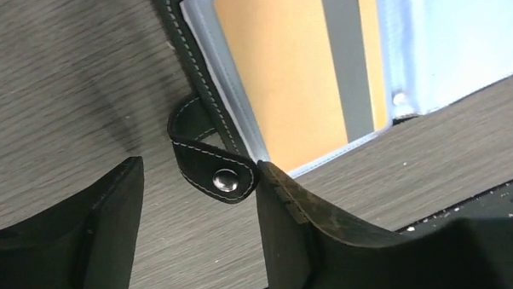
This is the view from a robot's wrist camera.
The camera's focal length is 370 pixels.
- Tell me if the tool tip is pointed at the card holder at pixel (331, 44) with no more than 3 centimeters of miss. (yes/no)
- No.
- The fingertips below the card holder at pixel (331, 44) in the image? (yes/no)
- Yes.
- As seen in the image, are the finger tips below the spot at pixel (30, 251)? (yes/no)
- No.
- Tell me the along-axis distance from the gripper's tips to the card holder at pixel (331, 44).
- Approx. 1.0 inches.
